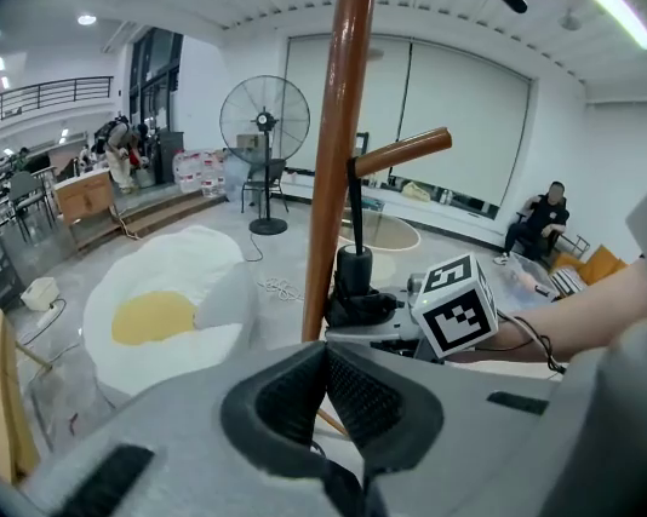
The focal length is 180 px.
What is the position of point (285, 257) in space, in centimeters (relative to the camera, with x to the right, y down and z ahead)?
(-31.5, -0.9, 148.2)

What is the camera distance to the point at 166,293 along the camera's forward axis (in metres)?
0.737

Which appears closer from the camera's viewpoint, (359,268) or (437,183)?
(359,268)

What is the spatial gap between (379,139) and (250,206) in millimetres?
2039

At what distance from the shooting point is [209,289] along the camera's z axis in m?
0.747

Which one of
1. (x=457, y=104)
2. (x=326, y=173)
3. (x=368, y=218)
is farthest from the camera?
(x=457, y=104)

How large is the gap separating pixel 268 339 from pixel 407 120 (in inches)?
110.87

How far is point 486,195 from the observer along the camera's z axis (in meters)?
2.002

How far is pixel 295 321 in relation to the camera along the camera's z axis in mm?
971

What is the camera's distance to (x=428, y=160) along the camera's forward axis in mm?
2077

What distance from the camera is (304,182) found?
8.628 ft

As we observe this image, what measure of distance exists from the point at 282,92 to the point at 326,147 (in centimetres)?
172.1

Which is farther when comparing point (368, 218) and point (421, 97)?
point (421, 97)

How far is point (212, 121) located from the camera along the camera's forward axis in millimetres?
2469

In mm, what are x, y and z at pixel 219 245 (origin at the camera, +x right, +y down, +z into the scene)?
(-515, -64, 833)

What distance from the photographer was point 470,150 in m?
1.803

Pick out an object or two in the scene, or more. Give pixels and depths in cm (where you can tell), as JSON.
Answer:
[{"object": "floor fan", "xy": [265, 127], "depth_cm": 132.3}, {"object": "pole", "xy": [331, 164], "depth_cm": 14.0}, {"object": "umbrella", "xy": [355, 277], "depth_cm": 20.0}, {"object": "seated person", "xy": [539, 222]}]

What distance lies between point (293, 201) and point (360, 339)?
2.853 metres
